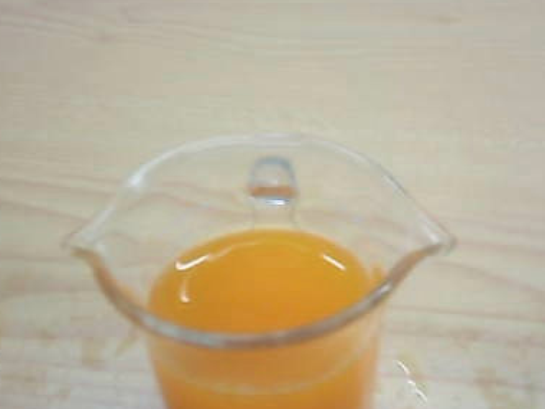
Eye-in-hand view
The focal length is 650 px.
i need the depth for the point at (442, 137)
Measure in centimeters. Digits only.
24.9
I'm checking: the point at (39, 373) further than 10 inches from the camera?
No.
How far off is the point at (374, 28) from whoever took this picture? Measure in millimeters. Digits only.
325
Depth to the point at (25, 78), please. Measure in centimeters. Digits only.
30.0
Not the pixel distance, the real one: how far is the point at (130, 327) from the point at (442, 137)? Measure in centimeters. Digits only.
13.7
